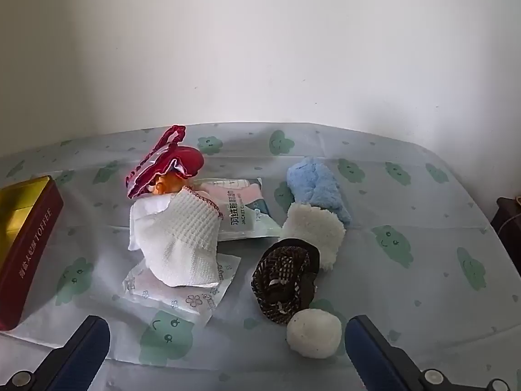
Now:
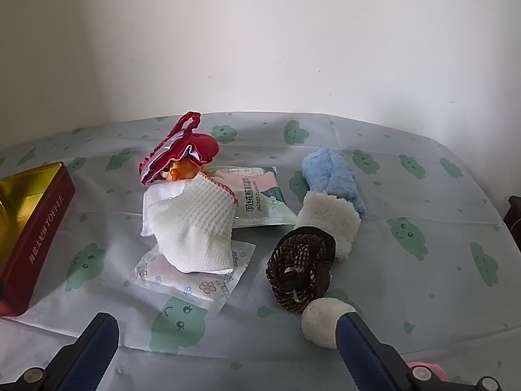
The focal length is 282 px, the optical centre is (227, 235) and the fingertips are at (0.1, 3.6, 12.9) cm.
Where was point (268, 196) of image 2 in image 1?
[253, 209]
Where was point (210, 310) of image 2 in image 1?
[197, 323]
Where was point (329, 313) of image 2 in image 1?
[314, 324]
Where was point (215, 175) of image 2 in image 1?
[200, 189]
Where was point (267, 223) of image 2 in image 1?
[251, 236]
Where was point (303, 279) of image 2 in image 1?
[288, 290]
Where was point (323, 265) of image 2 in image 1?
[308, 276]
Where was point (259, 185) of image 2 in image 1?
[244, 197]
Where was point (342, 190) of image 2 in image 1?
[326, 201]
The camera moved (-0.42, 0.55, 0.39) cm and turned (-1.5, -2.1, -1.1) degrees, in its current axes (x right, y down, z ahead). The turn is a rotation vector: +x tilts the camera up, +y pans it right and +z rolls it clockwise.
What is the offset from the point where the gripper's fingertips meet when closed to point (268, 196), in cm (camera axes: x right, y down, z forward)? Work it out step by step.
In image 1: (253, 209)
Lens distortion: small
Corrected for the turn = (253, 209) rotated by (1.5, 2.1, 1.1) degrees = (264, 202)
Parallax in y = 202 − 196 = 6 px, too small to triangulate
Depth by eye ≈ 28.6 cm
Right of the camera = (x − centre x) × depth ÷ focal length = (268 − 227) × 28.6 ÷ 282 = 4.2 cm
Down from the camera = (y − centre y) × depth ÷ focal length = (196 − 235) × 28.6 ÷ 282 = -4.0 cm
From the fingertips = (right, down, depth) − fingertips = (4.2, -4.0, 28.6) − (0.1, 3.6, 12.9) = (4.1, -7.6, 15.7) cm
If I closed now, would that point be between the fingertips? no
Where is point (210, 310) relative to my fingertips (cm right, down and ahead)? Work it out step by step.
In image 1: (197, 323)
Lens distortion: small
Corrected for the turn = (197, 323) rotated by (1.5, 2.1, 1.1) degrees = (206, 314)
Parallax in x = 206 − 210 = -4 px, too small to triangulate
Depth by eye ≈ 22.0 cm
Right of the camera ≈ -1.4 cm
Down from the camera ≈ 6.0 cm
From the fingertips = (right, down, depth) − fingertips = (-1.4, 6.0, 22.0) − (0.1, 3.6, 12.9) = (-1.5, 2.4, 9.1) cm
If I closed now, would that point be between the fingertips? no
